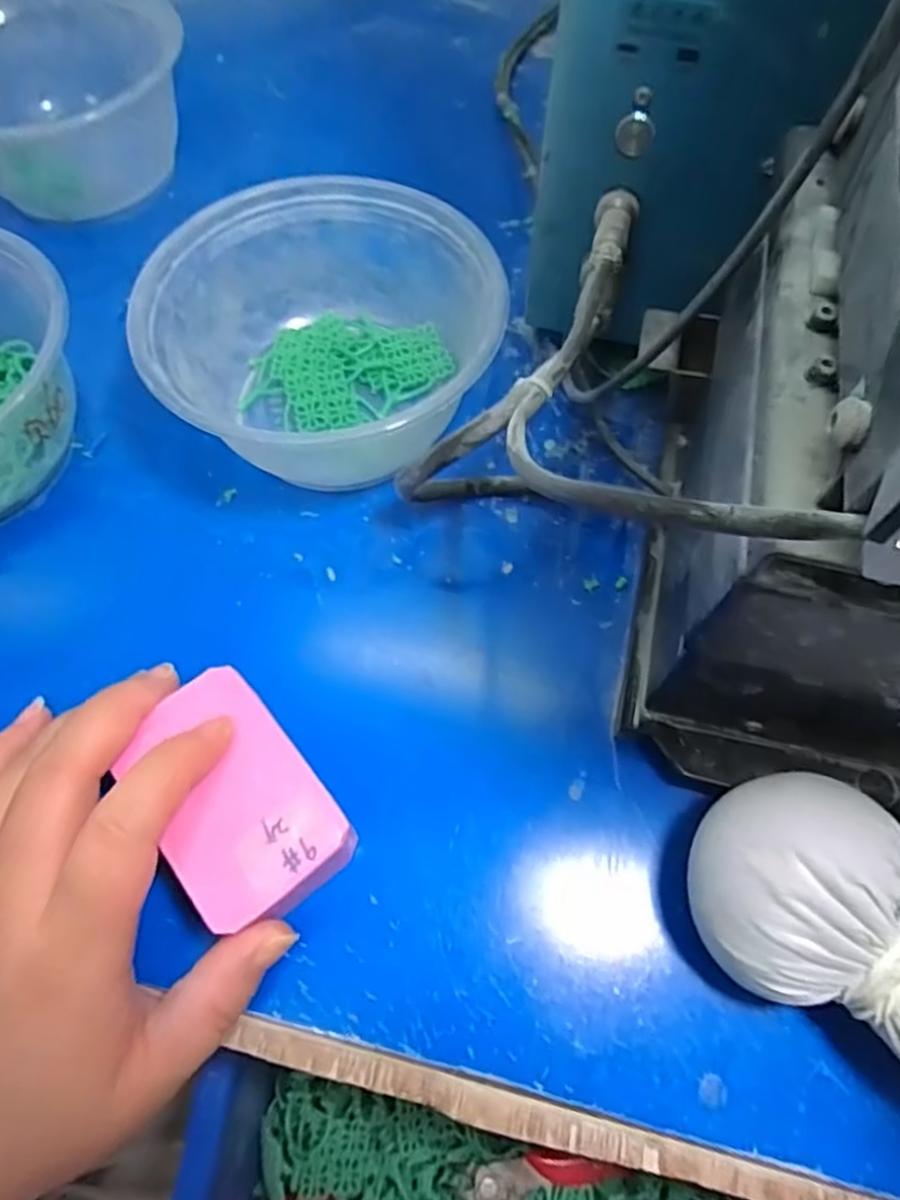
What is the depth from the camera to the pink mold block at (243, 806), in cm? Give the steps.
Edge pixels: (158, 704), (300, 902)
Physical span across the view ≈ 7.6 cm
Span in pixels = √((300 − 158)² + (902 − 704)²) = 244 px
Focal length ≈ 690 px
Distance = focal length × physical span ÷ span in pixels = 690 × 7.6 ÷ 244 = 21.5 cm
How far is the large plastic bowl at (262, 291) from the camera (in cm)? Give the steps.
Edge pixels: (125, 332), (505, 332)
Physical span across the view ≈ 15.6 cm
Span in pixels = 505 − 125 = 380 px
Distance = focal length × physical span ÷ span in pixels = 690 × 15.6 ÷ 380 = 28.3 cm
